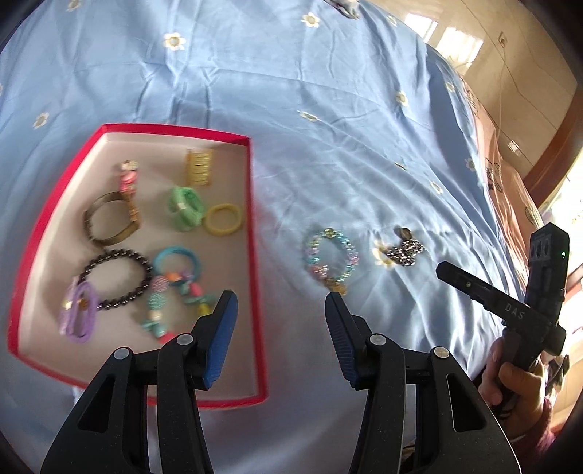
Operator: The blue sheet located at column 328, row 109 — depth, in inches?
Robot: 16.8 in.
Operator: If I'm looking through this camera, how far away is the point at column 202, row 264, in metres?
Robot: 0.184 m.
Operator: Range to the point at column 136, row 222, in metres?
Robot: 0.172 m.
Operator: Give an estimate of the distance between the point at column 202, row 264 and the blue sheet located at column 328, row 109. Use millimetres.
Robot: 426 mm.
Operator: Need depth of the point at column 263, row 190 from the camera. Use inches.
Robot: 10.3 in.
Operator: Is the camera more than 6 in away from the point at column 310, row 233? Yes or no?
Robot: Yes.
